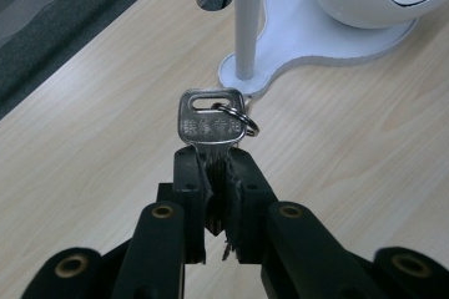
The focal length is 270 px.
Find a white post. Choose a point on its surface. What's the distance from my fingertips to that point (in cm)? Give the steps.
Where the fingertips would meet: pixel (211, 167), depth ≈ 11.4 cm
White post: pixel (243, 69), depth ≈ 28.9 cm
Ahead = object depth - fingertip depth = 28.9 - 11.4 = 17.5 cm
Right of the fingertips ≈ 5.0 cm
Down from the fingertips ≈ -9.4 cm
Total distance = √(ahead² + right² + down²) = √(17.5² + 5.0² + (-9.4)²) = 20.5 cm
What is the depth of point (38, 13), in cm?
143.2
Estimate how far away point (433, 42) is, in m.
0.301
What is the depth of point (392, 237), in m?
0.250
